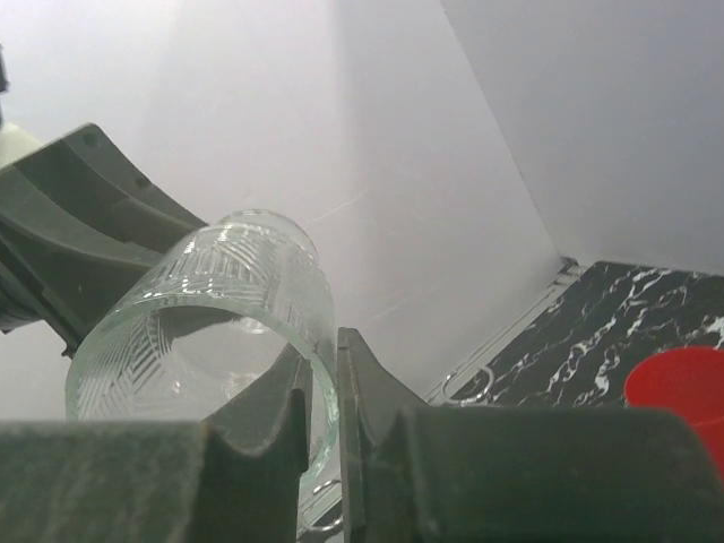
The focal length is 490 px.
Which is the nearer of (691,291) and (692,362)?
(692,362)

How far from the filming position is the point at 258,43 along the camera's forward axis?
66.9 centimetres

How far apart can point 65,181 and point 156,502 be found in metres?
0.235

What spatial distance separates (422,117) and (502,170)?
0.604ft

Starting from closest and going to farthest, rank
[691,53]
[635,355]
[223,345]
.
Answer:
[223,345] < [691,53] < [635,355]

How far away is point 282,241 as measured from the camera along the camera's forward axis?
16.6 cm

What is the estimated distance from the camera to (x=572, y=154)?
30.46 inches

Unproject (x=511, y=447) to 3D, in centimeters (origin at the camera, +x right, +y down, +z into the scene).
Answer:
(1.1, 1.3, 3.7)

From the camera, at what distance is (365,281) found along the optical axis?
0.792 meters

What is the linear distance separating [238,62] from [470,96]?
0.384 m

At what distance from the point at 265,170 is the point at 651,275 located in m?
0.597

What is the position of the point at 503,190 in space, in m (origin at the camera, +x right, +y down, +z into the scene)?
(0.249, -0.143, 0.884)

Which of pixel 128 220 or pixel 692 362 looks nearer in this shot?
pixel 128 220

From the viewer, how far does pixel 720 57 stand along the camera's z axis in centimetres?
53.6

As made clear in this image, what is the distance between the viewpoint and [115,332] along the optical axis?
124 mm

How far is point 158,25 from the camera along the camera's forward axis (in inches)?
24.16

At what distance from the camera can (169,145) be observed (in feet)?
2.093

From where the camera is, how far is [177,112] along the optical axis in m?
0.637

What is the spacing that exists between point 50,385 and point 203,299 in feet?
2.097

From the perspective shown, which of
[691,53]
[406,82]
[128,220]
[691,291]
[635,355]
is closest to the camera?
[128,220]

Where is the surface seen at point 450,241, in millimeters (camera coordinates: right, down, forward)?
(150, -51, 851)

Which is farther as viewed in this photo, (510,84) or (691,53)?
(510,84)

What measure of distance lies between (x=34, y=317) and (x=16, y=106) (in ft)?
1.436
